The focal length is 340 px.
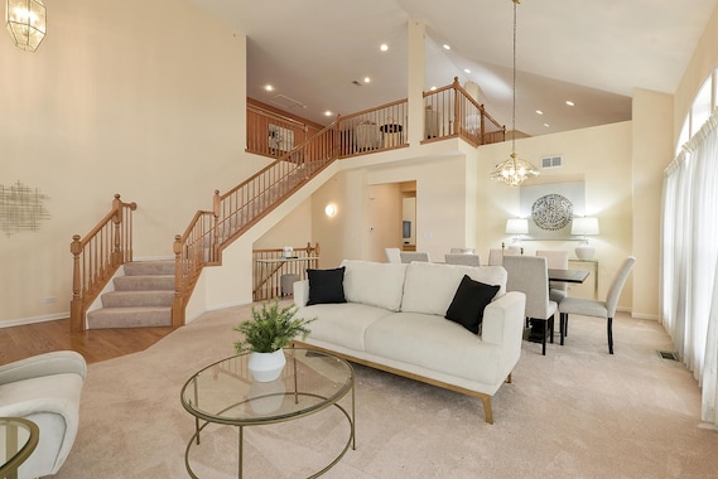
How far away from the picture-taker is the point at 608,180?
5302mm

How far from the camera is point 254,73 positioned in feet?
27.1

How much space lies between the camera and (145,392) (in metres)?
2.62

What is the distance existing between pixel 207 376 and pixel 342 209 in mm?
6184

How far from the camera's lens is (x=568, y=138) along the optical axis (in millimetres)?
5611

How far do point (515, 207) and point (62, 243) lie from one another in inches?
283

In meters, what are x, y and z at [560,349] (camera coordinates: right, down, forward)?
(2.09, 1.14, 3.51)

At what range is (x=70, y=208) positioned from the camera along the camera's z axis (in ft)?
16.1

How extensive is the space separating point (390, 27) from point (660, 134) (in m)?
4.98

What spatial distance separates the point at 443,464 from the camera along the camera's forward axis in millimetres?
1786

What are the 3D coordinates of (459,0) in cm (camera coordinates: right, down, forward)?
(137, -323, 451)

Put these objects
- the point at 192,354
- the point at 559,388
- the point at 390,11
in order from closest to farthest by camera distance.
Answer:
the point at 559,388, the point at 192,354, the point at 390,11

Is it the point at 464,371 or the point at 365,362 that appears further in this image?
the point at 365,362

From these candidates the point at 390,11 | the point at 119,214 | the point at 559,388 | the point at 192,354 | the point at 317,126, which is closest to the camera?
the point at 559,388

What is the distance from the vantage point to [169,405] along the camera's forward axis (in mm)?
2430

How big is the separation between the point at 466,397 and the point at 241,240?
439 cm

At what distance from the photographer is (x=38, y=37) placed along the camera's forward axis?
300 cm

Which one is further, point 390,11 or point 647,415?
point 390,11

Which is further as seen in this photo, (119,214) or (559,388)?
(119,214)

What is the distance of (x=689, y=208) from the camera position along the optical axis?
3.07 m

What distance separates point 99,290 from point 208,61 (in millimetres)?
4475

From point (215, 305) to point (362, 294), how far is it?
9.99 feet

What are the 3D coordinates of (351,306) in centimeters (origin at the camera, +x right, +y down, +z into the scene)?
(-7, 63, 321)
